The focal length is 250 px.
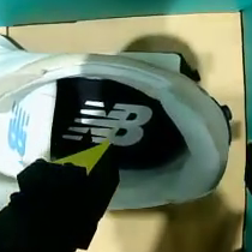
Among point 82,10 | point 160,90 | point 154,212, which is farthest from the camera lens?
point 154,212

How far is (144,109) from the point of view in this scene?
6.60 inches

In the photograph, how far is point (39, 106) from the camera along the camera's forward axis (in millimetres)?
124

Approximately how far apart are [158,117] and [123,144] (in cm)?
3.1

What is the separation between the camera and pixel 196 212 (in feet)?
0.766

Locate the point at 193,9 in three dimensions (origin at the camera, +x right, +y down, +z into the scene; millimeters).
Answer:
(51, -89, 174)

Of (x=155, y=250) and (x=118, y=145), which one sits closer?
(x=118, y=145)

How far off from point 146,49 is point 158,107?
0.194ft

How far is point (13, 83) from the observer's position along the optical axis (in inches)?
4.85

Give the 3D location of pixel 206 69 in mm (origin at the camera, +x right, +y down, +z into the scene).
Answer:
(67, -47, 201)

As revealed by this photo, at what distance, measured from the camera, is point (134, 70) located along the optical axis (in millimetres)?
120

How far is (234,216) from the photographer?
23.6cm

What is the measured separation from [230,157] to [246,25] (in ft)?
0.394

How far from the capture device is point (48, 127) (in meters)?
0.124

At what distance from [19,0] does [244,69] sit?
0.186m

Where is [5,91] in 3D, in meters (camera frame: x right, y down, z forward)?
(-0.063, -0.013, 0.123)

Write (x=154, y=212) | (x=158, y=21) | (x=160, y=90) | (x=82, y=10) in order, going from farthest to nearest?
(x=154, y=212)
(x=158, y=21)
(x=82, y=10)
(x=160, y=90)

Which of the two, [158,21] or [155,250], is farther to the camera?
[155,250]

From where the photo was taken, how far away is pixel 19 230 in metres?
0.066

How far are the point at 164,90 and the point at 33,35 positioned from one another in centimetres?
14.5

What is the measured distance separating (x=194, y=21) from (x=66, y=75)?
12.7cm

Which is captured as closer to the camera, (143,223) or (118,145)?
(118,145)

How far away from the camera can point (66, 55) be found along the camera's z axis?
0.124 metres
